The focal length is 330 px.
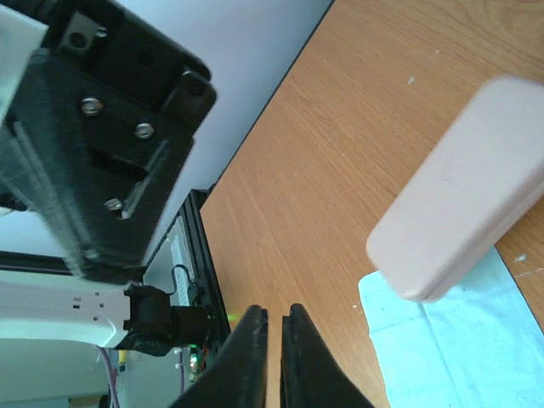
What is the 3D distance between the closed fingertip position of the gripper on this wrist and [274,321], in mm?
361

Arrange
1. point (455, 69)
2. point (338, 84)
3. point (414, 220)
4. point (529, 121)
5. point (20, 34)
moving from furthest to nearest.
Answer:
1. point (338, 84)
2. point (455, 69)
3. point (414, 220)
4. point (529, 121)
5. point (20, 34)

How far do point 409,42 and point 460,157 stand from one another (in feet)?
0.677

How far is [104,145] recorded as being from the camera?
12.7 cm

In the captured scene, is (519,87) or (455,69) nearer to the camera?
(519,87)

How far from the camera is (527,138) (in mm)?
190

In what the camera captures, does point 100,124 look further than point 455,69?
No

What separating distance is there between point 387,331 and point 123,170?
0.275 m

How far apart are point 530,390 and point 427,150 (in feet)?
0.664

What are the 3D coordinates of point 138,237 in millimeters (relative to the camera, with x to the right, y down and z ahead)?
(-41, 11, 102)

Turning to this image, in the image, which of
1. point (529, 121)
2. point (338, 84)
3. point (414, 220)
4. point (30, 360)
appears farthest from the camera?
point (30, 360)

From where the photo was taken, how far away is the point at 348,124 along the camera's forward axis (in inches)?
16.06

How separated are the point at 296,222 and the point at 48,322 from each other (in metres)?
0.317

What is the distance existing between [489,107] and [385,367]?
0.233m

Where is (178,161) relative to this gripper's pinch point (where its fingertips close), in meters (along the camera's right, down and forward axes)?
(-0.039, -0.050, 0.041)

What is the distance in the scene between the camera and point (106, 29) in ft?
0.427

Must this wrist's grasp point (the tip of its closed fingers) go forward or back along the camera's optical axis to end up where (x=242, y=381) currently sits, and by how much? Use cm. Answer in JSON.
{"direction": "back", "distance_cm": 3.8}

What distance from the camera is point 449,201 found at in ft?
0.727

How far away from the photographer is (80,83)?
0.392 feet

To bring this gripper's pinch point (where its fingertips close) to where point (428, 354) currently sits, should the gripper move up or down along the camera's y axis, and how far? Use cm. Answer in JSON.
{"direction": "down", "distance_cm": 9.4}

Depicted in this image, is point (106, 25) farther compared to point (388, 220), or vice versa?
point (388, 220)

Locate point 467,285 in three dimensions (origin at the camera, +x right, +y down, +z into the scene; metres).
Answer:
(0.157, 0.066, 0.263)

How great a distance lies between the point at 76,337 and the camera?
1.338 feet

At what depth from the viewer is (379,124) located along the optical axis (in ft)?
1.217

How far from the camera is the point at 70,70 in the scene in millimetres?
119

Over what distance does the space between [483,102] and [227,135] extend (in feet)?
1.714

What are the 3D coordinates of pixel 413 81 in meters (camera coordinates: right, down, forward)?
(0.149, -0.128, 0.348)
